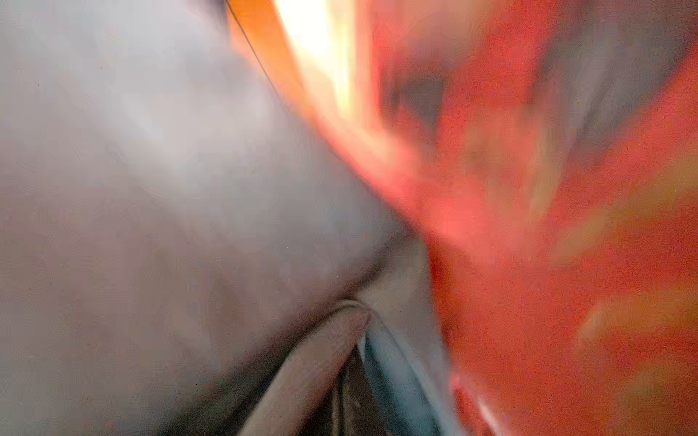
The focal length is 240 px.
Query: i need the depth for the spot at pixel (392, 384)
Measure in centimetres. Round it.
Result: 10 centimetres.
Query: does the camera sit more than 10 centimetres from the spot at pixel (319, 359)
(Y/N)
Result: N.
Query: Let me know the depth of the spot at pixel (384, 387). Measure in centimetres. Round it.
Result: 11 centimetres.
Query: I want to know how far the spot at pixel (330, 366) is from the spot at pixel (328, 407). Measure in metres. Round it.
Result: 0.01 metres.
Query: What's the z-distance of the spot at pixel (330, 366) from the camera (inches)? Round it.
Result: 3 inches.
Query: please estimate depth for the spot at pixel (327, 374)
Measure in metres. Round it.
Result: 0.07 metres.
